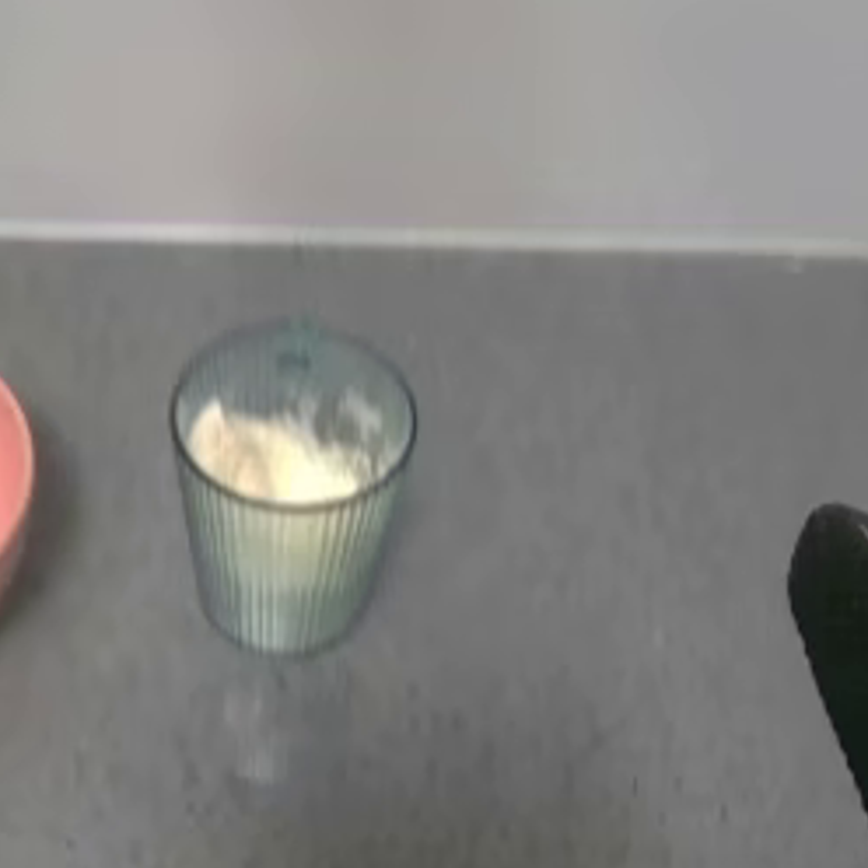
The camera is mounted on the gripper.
What width must the gripper clear to close on the ribbed cup at x=285, y=554? Measure in mm.
=> 71 millimeters.
I'd like the real length of the ribbed cup at x=285, y=554, please. Measure in mm.
=> 124 millimeters.
what is distance of the ribbed cup at x=285, y=554 to the camera
Measure in mm.
=> 388 millimeters.
